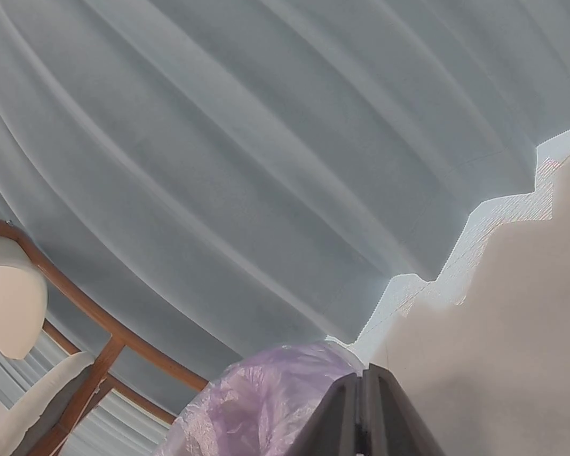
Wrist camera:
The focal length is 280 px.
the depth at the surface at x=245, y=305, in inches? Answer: Its depth is about 22.8 in.
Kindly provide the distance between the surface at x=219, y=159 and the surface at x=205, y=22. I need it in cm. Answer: Close to 22.6 cm.
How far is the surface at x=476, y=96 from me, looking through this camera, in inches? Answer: Roughly 12.2 in.
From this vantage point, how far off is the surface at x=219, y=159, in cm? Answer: Around 49.2 cm.
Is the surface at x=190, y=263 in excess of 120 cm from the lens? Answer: no
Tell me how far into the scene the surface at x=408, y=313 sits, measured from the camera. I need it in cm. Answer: Maybe 44.6 cm.
